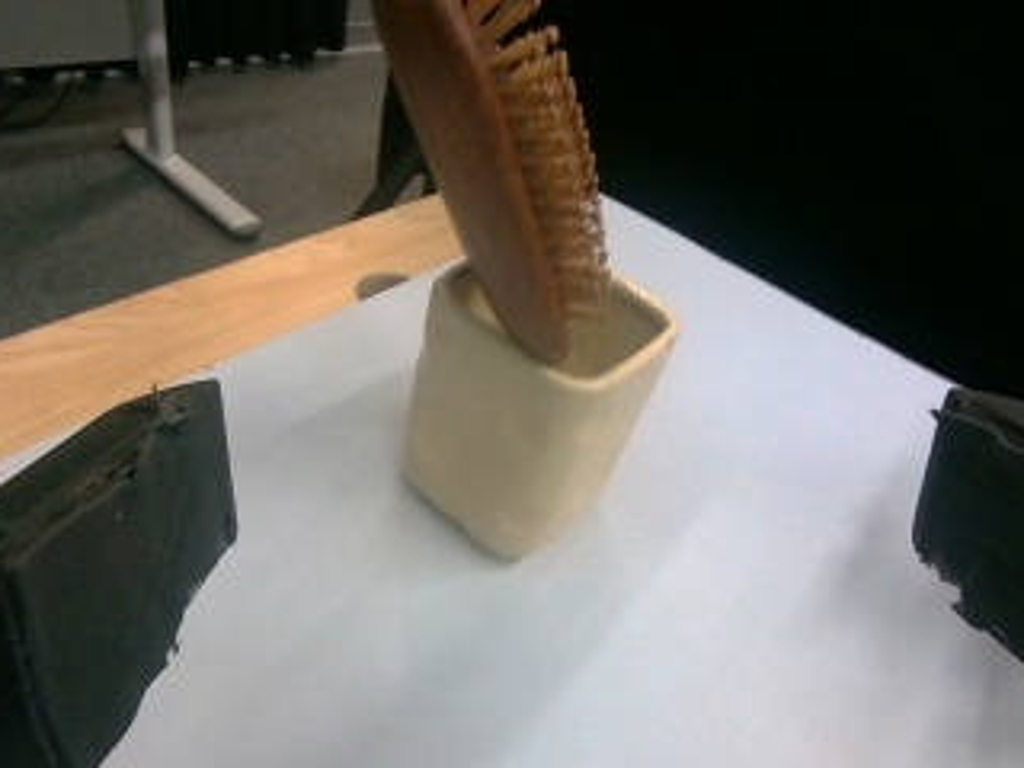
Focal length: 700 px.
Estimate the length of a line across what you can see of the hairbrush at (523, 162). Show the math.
Real span: about 4.5 cm
Endpoints: (443, 190), (586, 142)
Span in the image = sqrt((586 - 443)^2 + (190 - 142)^2) = 151 px
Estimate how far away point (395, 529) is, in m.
0.308
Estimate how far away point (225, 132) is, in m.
1.881
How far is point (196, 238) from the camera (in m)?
1.499
